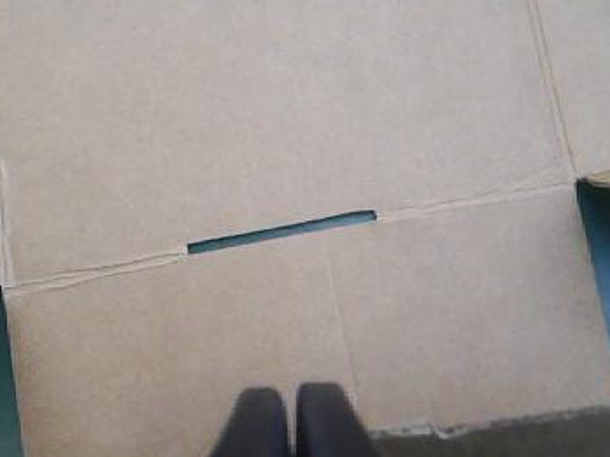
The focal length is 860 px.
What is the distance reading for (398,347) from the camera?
0.263 m

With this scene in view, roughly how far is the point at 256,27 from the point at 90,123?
0.203 ft

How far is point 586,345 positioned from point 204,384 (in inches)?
4.51

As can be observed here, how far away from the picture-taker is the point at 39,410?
26.6cm

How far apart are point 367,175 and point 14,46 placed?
0.122 metres

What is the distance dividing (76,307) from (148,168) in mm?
49

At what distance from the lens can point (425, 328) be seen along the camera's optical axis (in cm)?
26.3

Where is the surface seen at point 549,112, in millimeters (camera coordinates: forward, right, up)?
(270, 75, 36)

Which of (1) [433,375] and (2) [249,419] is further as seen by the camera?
(1) [433,375]

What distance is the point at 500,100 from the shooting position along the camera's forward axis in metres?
0.271

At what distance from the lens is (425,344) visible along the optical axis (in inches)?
10.34

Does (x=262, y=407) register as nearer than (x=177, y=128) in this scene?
Yes

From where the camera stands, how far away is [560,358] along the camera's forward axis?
0.260 metres

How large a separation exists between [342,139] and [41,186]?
0.318 ft

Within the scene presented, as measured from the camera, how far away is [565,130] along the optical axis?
26.9cm

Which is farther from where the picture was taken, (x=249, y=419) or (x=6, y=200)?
(x=6, y=200)

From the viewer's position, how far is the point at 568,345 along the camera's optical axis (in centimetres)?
26.0

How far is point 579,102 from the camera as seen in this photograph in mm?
270

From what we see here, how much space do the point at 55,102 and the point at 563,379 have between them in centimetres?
17.9

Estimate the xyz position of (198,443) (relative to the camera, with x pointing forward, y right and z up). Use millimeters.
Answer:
(262, -32, -65)

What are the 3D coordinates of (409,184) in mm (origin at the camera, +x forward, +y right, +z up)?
(269, 32, 14)
